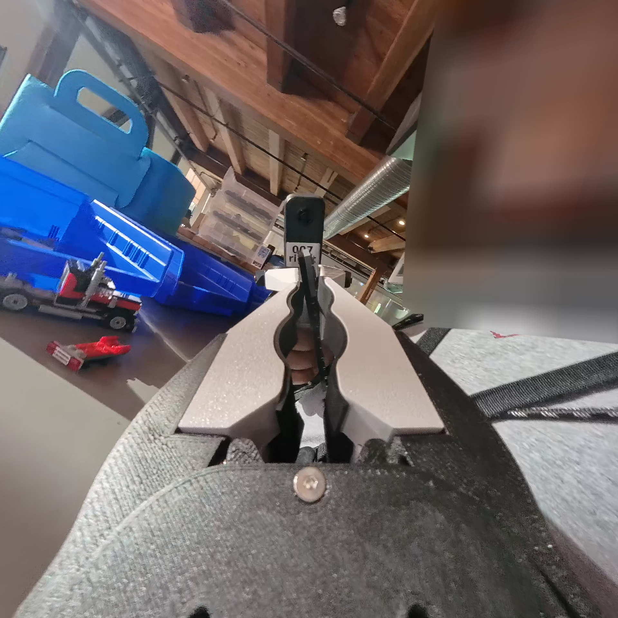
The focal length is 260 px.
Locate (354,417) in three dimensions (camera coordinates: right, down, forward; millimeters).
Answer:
(12, 29, 68)

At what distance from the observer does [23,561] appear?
10.2 cm

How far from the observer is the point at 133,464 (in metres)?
0.057

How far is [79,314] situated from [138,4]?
16.503ft

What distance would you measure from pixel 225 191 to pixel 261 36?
293.4 centimetres

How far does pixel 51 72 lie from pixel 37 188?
5.252 meters

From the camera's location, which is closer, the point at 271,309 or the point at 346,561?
the point at 346,561

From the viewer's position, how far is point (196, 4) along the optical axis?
9.882ft

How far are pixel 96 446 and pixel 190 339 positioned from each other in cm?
23.6

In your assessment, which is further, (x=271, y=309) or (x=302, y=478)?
(x=271, y=309)

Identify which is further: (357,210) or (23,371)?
(357,210)

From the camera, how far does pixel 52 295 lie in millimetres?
259

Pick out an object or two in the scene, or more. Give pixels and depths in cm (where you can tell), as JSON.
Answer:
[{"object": "handle", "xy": [135, 133], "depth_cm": 57.4}, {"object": "red sub-assembly", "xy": [86, 351], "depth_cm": 21.9}, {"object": "thin black Lego plate", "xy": [312, 301]}]

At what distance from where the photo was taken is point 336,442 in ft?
0.589

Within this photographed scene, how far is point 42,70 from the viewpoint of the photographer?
11.247ft

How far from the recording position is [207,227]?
1749 millimetres

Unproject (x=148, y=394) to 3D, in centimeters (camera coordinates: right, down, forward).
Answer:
(-14.1, 7.5, 22.8)

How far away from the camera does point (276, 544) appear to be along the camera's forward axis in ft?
0.141
